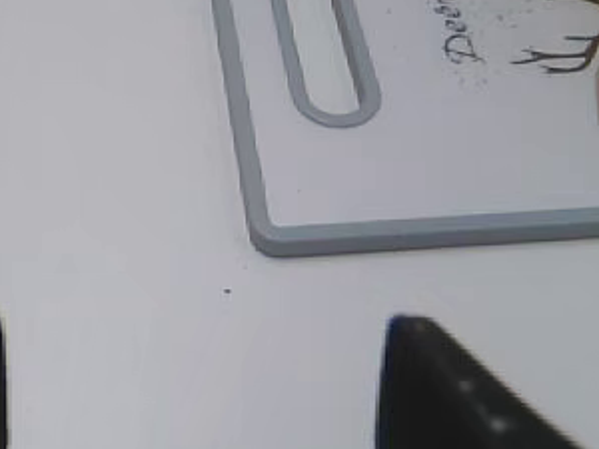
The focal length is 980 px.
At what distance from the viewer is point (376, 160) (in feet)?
1.389

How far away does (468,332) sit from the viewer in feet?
1.274

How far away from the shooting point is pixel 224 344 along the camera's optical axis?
1.221 feet

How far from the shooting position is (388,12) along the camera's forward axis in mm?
475

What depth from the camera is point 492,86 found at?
0.454m

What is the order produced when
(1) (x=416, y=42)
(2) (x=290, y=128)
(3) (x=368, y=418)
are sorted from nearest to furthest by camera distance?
1. (3) (x=368, y=418)
2. (2) (x=290, y=128)
3. (1) (x=416, y=42)

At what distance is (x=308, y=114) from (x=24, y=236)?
0.134m

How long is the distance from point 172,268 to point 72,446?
79mm

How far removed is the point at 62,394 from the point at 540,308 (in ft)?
0.604

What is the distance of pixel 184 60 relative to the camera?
0.450 m

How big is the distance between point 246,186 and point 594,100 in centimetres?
16.4

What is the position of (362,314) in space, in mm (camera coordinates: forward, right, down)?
(386, 23, 34)

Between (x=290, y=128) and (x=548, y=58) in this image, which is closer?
(x=290, y=128)

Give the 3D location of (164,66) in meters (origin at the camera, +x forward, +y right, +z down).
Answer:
(0.447, -0.062, -0.073)

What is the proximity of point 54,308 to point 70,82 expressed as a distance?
0.116 metres

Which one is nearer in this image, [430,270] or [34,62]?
[430,270]

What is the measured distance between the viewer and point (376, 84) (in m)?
0.447

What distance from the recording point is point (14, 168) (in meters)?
0.405

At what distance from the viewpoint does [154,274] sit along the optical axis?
1.264 ft

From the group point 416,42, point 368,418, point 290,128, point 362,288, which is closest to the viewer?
point 368,418

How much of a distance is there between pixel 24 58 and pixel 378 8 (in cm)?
17.1

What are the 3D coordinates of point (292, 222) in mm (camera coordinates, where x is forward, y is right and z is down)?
(401, -3, -1)
